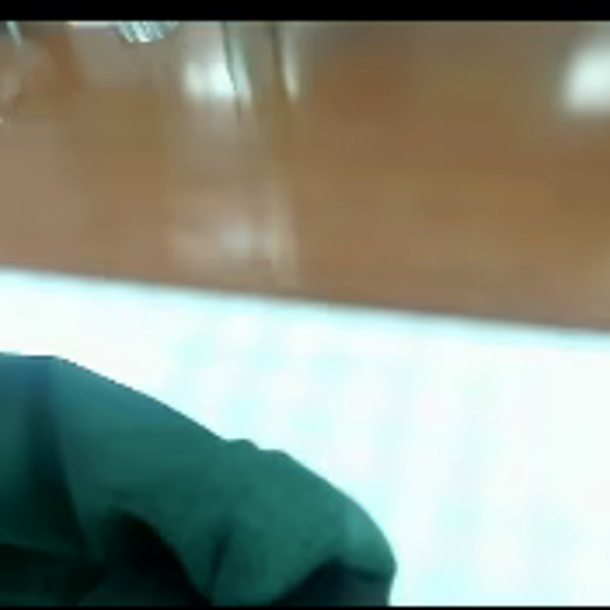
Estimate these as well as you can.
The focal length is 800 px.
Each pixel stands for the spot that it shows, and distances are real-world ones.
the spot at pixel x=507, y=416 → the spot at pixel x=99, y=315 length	469 millimeters
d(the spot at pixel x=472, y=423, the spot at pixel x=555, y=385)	96 millimeters
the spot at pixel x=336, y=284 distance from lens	907 millimeters
